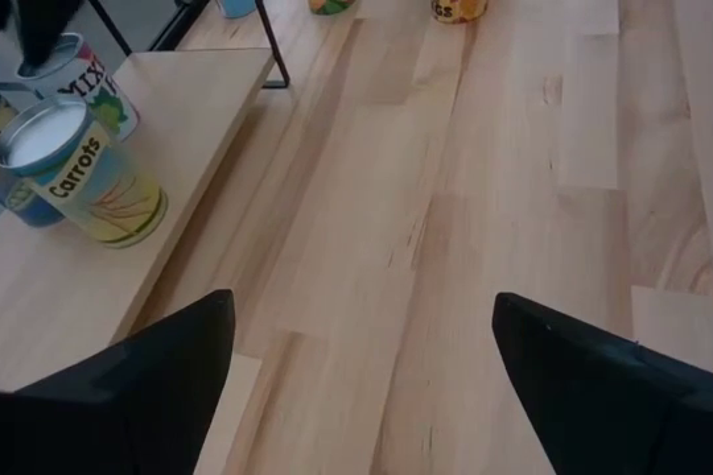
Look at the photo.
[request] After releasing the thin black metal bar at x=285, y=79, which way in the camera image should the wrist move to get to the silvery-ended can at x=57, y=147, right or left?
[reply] Left.
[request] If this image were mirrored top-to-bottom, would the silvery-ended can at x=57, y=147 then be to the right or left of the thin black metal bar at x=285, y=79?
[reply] Left.
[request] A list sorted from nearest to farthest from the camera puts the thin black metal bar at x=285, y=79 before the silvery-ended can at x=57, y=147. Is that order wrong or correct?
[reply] Wrong.
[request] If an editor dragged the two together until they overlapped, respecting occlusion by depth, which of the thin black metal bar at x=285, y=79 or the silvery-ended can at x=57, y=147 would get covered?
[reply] The thin black metal bar.
